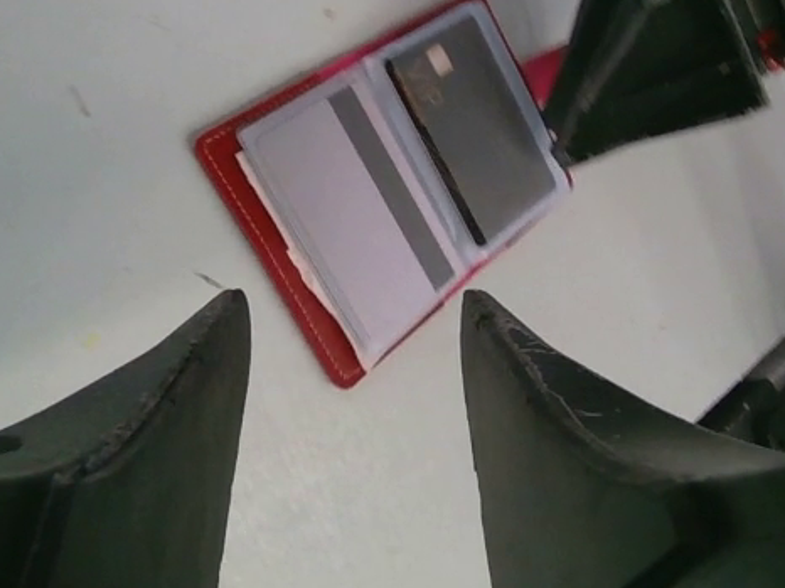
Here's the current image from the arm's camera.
Prompt: The red card holder at x=216, y=147 would linger in the frame longest under a pan in which direction, left or right?
Response: left

Prompt: To reach the red card holder at x=216, y=147 from the image centre, should the gripper move towards or away from the image's right edge?
Response: away from

